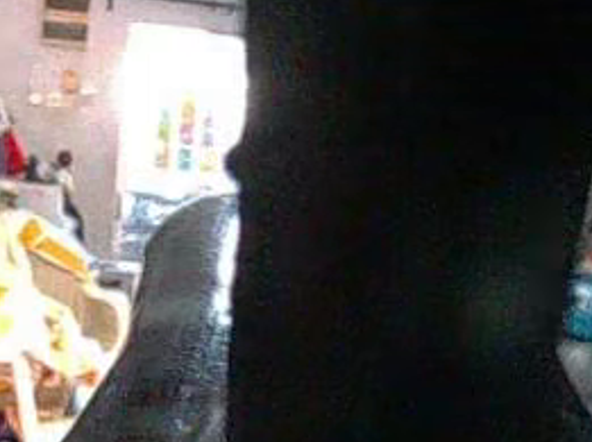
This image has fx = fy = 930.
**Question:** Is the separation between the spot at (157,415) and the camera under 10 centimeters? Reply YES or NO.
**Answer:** YES

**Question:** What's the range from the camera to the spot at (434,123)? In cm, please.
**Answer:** approx. 5.7 centimeters

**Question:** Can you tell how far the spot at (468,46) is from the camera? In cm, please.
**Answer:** approx. 5.5 centimeters

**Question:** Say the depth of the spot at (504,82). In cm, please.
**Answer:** approx. 5.6 centimeters

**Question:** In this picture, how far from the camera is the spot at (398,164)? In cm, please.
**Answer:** approx. 5.7 centimeters

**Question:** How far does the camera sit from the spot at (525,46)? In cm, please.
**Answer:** approx. 5.5 centimeters

